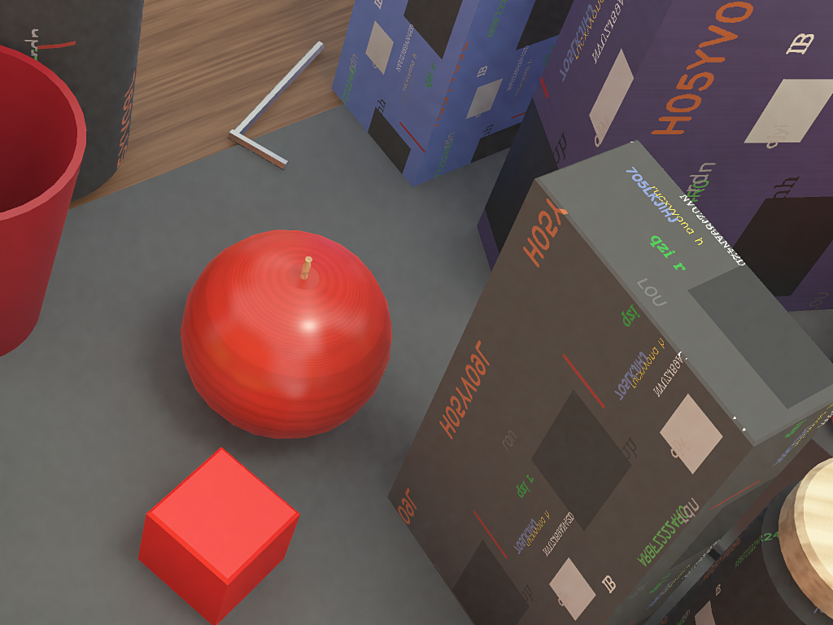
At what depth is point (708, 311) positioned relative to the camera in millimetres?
372

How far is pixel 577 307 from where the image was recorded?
1.282 feet

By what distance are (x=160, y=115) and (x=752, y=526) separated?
1.047ft

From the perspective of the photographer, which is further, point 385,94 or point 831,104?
point 385,94

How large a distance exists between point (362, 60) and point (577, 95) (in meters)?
0.136

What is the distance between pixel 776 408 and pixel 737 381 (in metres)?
0.012

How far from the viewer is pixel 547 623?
0.466 metres

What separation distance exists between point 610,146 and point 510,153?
0.273 ft

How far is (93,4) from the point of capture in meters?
0.490

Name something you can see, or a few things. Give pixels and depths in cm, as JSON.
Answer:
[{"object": "hex key", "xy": [266, 104], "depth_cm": 63.2}]

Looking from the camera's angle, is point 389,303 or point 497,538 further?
point 389,303

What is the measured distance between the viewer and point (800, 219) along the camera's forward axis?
1.888 feet

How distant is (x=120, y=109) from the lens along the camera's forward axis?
1.820 feet

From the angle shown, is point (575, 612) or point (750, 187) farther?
point (750, 187)

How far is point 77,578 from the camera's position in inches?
19.10

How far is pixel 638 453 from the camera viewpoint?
15.39 inches

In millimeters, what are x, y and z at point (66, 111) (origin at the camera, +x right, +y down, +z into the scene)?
(-121, -69, 483)

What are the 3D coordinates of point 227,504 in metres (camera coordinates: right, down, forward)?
(-0.064, 0.065, 0.474)
